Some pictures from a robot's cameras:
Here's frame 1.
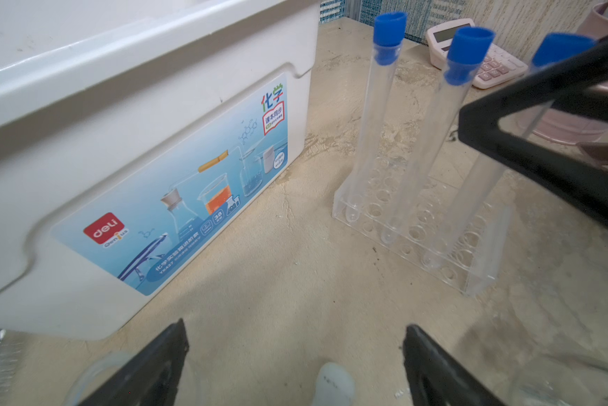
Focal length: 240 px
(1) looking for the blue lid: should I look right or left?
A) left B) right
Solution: B) right
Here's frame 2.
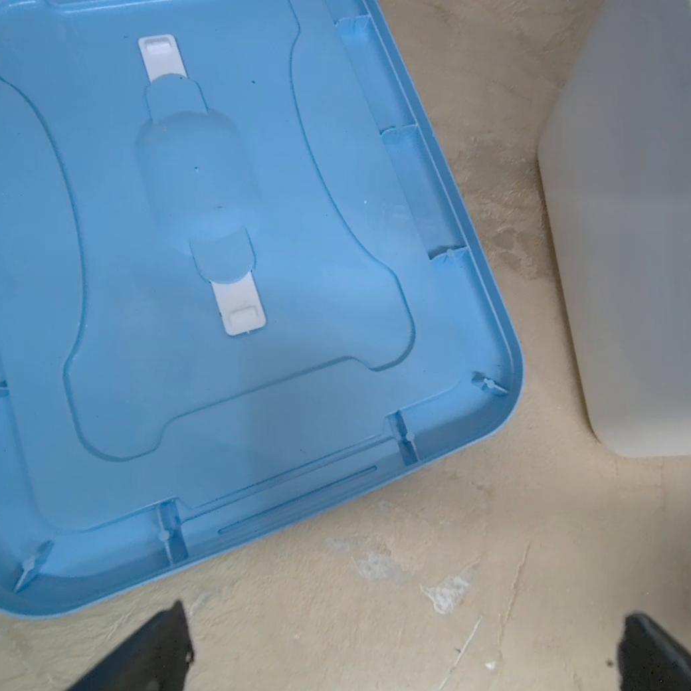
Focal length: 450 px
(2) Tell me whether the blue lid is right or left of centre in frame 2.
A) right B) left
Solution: B) left
